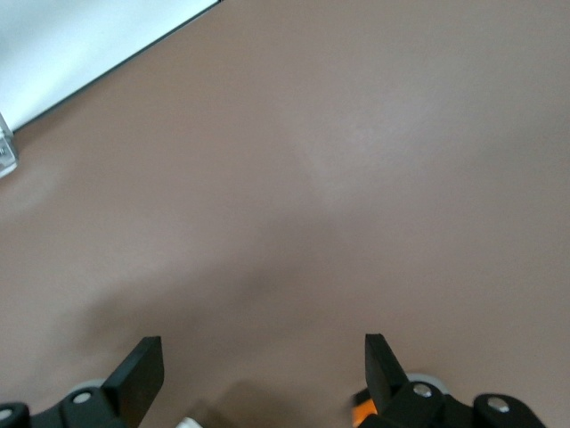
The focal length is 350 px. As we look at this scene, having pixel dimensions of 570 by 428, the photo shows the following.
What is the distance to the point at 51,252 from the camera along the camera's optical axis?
562mm

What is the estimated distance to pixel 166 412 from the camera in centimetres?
56.2

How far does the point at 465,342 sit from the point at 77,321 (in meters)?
0.61

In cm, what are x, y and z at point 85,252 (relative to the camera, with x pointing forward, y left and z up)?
(55.4, 32.7, -6.0)

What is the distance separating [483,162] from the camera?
0.47m

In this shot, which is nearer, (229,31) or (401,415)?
(401,415)

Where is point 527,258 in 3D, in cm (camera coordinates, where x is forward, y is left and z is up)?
(47.0, -33.1, -5.9)

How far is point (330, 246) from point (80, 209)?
15.78 inches

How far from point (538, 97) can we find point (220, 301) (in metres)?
0.53

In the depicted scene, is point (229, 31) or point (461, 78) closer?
point (461, 78)

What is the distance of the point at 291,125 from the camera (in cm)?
49.3

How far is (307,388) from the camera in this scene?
0.53 metres

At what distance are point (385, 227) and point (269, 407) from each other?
33.3 cm

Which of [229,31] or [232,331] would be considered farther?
[232,331]

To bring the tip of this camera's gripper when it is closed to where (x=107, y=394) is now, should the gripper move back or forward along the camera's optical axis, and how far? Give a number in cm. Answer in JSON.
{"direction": "back", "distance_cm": 5.3}

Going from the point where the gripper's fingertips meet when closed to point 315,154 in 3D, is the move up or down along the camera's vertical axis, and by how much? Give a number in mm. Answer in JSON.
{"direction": "up", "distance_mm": 146}

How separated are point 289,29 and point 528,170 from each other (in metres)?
0.38

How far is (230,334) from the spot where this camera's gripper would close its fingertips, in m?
0.40

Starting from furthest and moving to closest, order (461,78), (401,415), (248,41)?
1. (248,41)
2. (461,78)
3. (401,415)

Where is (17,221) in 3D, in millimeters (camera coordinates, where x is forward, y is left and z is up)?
(564, 446, -10)

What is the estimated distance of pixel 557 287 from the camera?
18.44 inches

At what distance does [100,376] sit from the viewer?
57.0 centimetres

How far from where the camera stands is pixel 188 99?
1.669 ft

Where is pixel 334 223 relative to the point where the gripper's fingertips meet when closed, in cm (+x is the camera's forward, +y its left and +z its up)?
(33.5, -7.9, 4.8)

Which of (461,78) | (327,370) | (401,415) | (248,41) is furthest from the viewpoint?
(327,370)

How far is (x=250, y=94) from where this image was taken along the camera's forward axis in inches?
19.54

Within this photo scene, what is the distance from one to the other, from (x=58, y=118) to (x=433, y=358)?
0.68 metres
